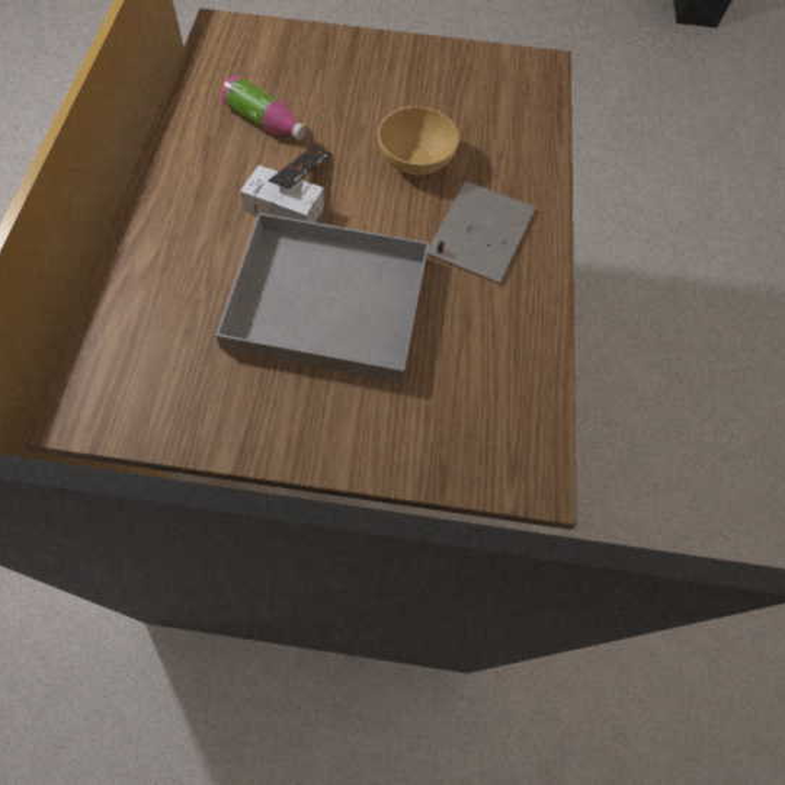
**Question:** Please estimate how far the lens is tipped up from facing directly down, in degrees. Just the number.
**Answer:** 27

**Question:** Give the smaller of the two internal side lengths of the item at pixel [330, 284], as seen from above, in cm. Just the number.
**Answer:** 26.8

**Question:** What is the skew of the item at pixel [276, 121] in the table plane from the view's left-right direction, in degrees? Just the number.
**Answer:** 37

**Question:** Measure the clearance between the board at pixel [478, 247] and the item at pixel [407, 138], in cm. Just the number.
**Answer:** 5.2

